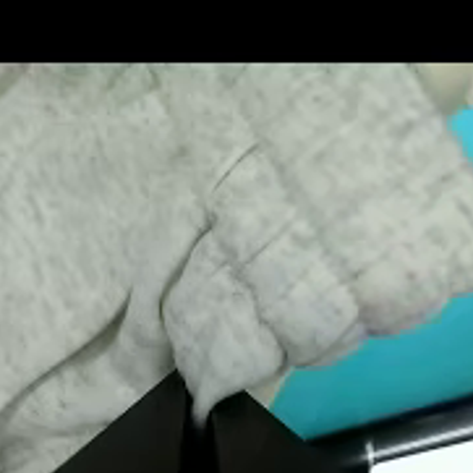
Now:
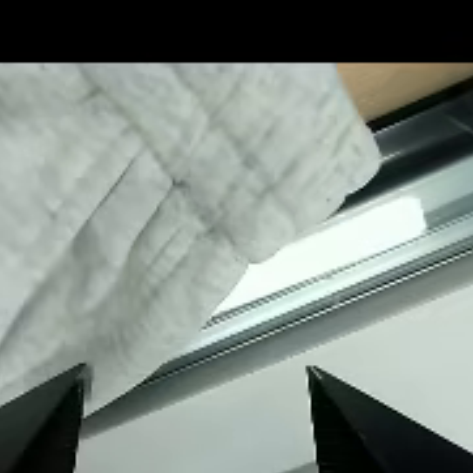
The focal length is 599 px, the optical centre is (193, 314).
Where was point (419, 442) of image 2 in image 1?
on the gripper
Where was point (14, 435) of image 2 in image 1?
on the gripper
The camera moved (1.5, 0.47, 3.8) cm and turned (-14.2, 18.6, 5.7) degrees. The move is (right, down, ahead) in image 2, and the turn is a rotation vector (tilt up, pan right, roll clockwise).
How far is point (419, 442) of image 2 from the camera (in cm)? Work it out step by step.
Match in image 1: it moves with the camera, so can't triangulate
Depth by eye ≈ 8.5 cm
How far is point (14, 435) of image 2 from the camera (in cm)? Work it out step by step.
Match in image 1: it moves with the camera, so can't triangulate
Depth by eye ≈ 8.7 cm
